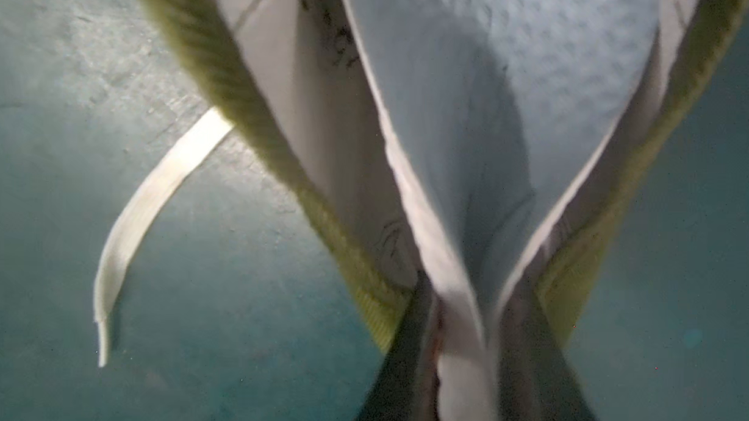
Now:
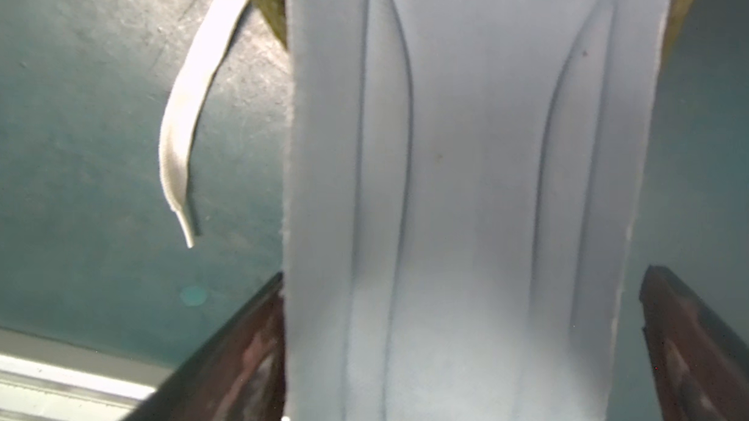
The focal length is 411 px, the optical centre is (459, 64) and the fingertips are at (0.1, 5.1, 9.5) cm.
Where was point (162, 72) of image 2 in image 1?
[118, 192]
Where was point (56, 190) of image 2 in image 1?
out of view
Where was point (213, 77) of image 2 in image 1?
[170, 201]
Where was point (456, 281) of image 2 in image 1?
out of view
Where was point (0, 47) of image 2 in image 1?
out of view
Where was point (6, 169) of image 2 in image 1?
out of view
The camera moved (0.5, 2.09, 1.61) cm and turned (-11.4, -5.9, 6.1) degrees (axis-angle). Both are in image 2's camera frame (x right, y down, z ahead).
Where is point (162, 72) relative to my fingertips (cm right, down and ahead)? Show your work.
In image 1: (118, 192)
Lens distortion: small, but non-square pixels can throw off triangulation
Depth ≈ 14.7 cm
Right of the camera = (x - centre x) · depth / focal length = (162 - 459) · 14.7 / 411 = -10.6 cm
Down from the camera = (y - centre y) · depth / focal length = (72 - 64) · 14.7 / 411 = 0.3 cm
From the fingertips = (right, down, depth) - fingertips = (-10.6, 0.3, 14.7) - (0.1, 5.1, 9.5) = (-10.7, -4.8, 5.2) cm
Between the fingers? no
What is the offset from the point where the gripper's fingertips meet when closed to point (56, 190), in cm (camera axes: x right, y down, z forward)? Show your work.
In image 1: out of view, so can't triangulate
Depth ≈ 16.2 cm
Right of the camera ≈ -16.0 cm
Down from the camera ≈ 4.6 cm
From the fingertips = (right, down, depth) - fingertips = (-16.0, 4.6, 16.2) - (0.1, 5.1, 9.5) = (-16.1, -0.5, 6.7) cm
Between the fingers? no
